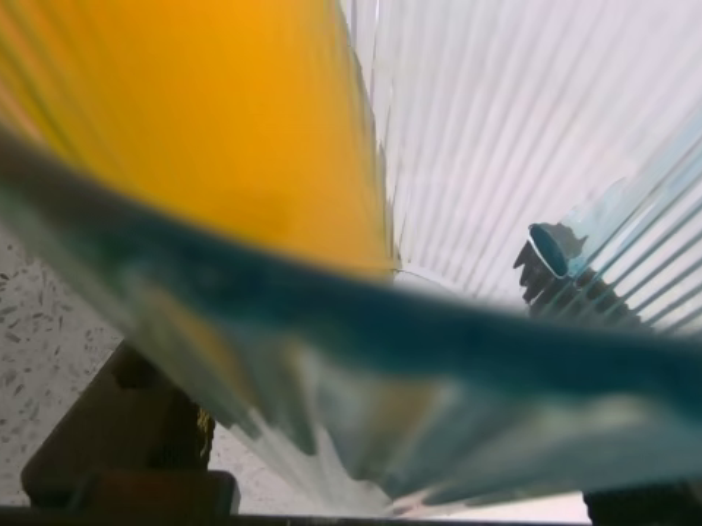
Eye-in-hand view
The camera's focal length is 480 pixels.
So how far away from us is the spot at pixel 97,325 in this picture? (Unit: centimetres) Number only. 17.1
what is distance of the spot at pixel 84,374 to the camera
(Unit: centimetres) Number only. 16.8
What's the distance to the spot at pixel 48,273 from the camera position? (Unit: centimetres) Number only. 14.9
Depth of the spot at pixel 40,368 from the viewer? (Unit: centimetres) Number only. 15.1
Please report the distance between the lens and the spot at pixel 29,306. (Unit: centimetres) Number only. 14.5
